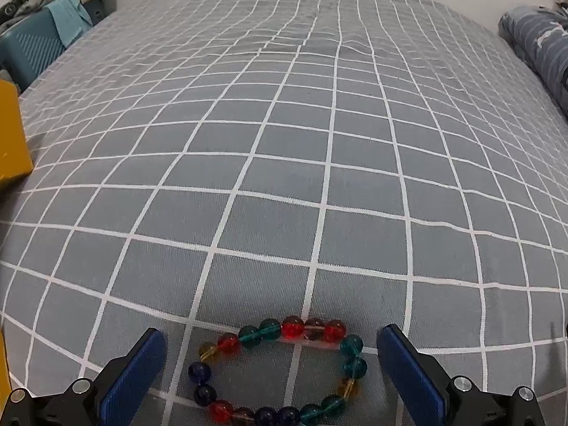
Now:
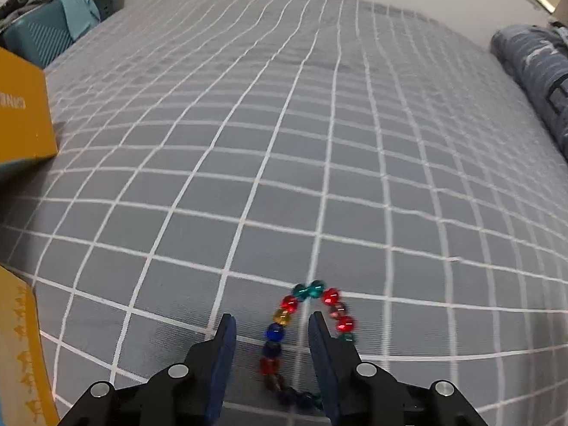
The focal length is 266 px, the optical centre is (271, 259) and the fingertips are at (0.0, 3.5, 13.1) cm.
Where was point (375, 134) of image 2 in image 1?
[387, 124]
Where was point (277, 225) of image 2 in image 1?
[259, 253]
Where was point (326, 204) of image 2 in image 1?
[325, 219]
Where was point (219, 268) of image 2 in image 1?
[183, 316]
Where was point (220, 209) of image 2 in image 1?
[186, 235]
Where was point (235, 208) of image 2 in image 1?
[204, 232]
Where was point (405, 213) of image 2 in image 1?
[429, 226]
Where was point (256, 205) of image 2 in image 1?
[232, 226]
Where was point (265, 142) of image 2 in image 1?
[250, 141]
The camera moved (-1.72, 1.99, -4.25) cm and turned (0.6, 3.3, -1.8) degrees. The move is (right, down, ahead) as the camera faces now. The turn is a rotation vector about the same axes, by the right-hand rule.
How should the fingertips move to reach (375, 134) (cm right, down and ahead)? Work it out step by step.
In image 1: (387, 124)
Lens distortion: too large to triangulate
Depth: about 22.9 cm
Right of the camera: about 10.4 cm
Down from the camera: about -12.5 cm
From the fingertips = (right, down, depth) - fingertips = (10.4, -12.5, 22.9) - (0.0, 3.5, 13.1) = (10.4, -16.0, 9.8) cm
Between the fingers? no
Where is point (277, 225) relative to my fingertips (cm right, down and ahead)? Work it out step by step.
In image 1: (259, 253)
Lens distortion: small
Without the rotation = (259, 253) rotated by (-0.6, -3.3, 1.8) degrees = (244, 255)
Shift in x = 244 - 277 = -33 px
Pixels from centre = 244 - 271 = -27 px
Depth = (focal length * move right - pixels from centre * move ahead) / shift = (266 * (-1.72) - (-27) * (-4.25)) / (-33) = (-457.52 - 114.75) / (-33) = -572.27 / (-33) = 17.3 cm
Right of the camera = (x - centre x) * depth / focal length = (277 - 271) * 17.3 / 266 = 0.4 cm
Down from the camera = (y - centre y) * depth / focal length = (225 - 259) * 17.3 / 266 = -2.2 cm
From the fingertips = (right, down, depth) - fingertips = (0.4, -2.2, 17.3) - (0.0, 3.5, 13.1) = (0.4, -5.7, 4.2) cm
Between the fingers? no
